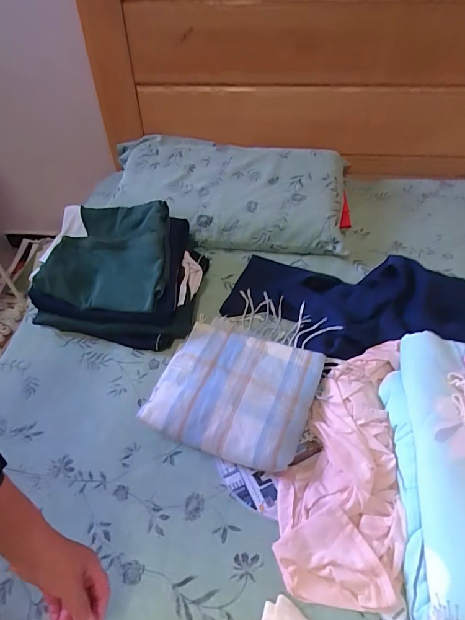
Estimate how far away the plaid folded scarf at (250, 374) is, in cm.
72.7
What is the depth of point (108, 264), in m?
0.74
